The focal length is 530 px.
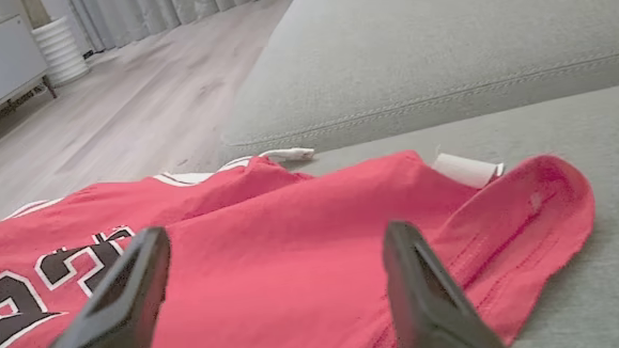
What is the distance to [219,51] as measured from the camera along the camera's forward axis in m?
2.603

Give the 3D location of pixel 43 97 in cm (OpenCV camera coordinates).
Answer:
(-158.9, -45.7, 306.6)

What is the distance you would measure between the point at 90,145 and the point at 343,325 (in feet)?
6.330

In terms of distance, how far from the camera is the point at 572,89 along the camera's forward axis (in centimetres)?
49.6

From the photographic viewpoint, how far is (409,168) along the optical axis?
25.8 cm

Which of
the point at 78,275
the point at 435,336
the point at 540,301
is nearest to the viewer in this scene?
the point at 435,336

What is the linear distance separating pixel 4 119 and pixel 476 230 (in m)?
3.277

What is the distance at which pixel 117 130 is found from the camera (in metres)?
1.972

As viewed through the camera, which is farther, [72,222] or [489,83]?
[489,83]

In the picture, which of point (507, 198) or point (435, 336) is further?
point (507, 198)

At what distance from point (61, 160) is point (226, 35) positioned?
51.22 inches

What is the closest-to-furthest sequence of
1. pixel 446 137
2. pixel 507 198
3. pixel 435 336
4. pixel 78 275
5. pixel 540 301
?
1. pixel 435 336
2. pixel 540 301
3. pixel 507 198
4. pixel 78 275
5. pixel 446 137

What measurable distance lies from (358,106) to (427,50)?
95 millimetres

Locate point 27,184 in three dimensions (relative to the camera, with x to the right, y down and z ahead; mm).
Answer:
(-996, 36, 1794)

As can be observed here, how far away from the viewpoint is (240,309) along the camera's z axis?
0.217 m

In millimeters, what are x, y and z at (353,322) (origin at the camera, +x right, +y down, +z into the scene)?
(17, 57, 200)

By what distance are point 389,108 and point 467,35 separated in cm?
11.6

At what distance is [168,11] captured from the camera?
372.0cm

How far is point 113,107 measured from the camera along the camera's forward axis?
2.327m

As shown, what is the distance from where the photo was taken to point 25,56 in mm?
2729

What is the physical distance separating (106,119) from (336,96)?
73.27 inches

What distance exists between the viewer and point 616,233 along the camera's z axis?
0.221 meters

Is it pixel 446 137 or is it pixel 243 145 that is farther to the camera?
pixel 243 145
